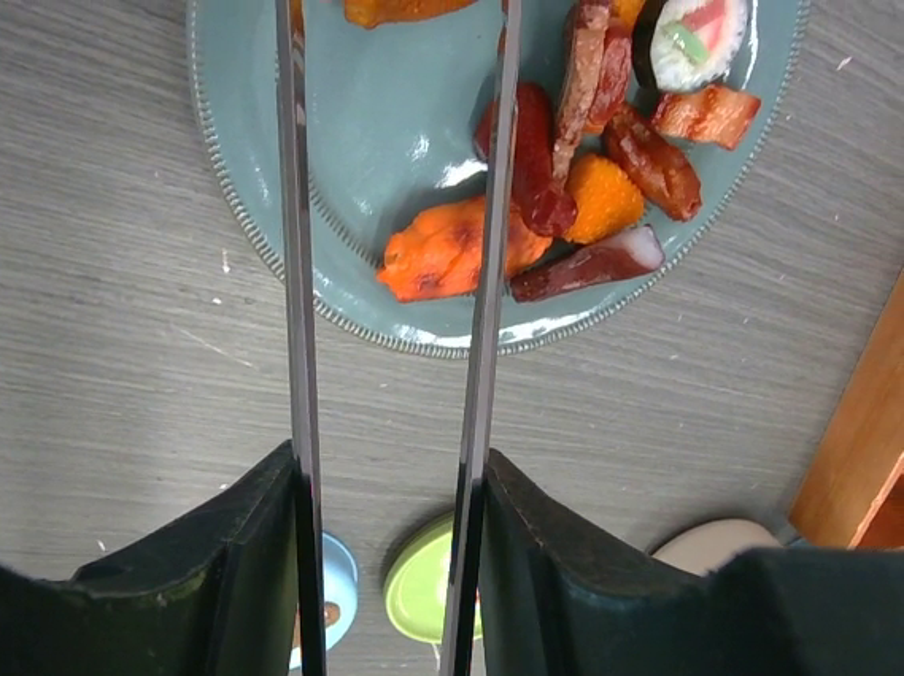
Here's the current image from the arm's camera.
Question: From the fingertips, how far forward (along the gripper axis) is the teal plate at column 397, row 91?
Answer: 0.134 m

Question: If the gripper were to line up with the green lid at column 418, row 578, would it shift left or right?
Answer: Right

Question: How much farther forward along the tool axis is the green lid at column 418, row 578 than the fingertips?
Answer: 0.062 m

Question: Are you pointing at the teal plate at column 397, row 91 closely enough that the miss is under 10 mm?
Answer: No

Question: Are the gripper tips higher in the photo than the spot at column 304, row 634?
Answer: Yes

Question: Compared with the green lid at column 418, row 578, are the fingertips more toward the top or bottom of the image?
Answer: Top

